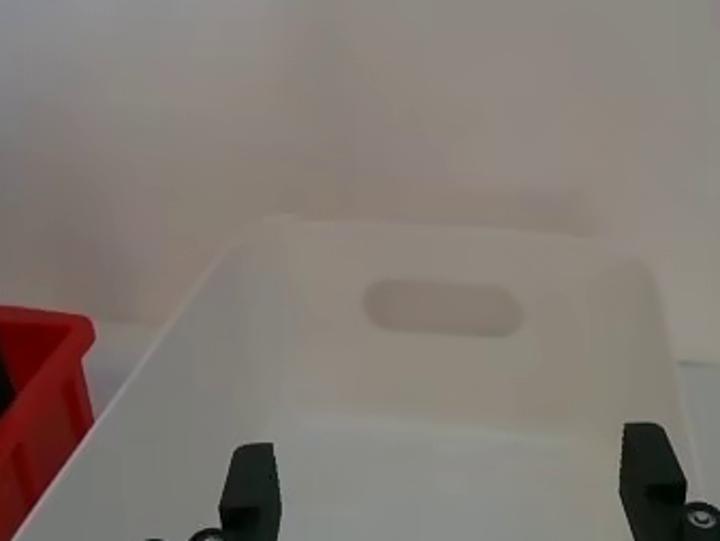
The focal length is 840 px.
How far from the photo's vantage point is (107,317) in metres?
0.560

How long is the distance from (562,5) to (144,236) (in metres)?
0.283

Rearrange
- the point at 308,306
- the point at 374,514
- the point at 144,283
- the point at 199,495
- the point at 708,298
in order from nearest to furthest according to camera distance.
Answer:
the point at 199,495 < the point at 374,514 < the point at 308,306 < the point at 708,298 < the point at 144,283

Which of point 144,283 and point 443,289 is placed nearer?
point 443,289

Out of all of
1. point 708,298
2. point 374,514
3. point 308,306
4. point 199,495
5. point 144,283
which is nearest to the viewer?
point 199,495

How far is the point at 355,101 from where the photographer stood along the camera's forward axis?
0.439m

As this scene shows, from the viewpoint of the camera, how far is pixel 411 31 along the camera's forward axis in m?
0.410

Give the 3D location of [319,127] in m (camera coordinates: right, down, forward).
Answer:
(-0.021, -0.077, 0.452)

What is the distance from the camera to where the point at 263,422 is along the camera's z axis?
0.435 metres

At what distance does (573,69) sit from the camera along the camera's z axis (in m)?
0.403

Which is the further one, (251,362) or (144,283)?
(144,283)

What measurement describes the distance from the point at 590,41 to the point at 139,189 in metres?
0.270

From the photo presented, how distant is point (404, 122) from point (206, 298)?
14.5cm

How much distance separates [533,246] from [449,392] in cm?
9.5

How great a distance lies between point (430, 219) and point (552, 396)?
4.64 inches

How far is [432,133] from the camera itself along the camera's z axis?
1.443 ft

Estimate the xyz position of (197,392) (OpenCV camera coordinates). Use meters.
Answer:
(-0.067, 0.050, 0.365)

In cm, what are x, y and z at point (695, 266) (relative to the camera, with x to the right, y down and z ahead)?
(18.4, -0.2, 44.9)

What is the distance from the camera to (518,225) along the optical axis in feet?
1.506

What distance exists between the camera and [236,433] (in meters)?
0.407

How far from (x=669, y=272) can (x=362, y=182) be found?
177mm

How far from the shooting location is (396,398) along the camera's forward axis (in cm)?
44.6
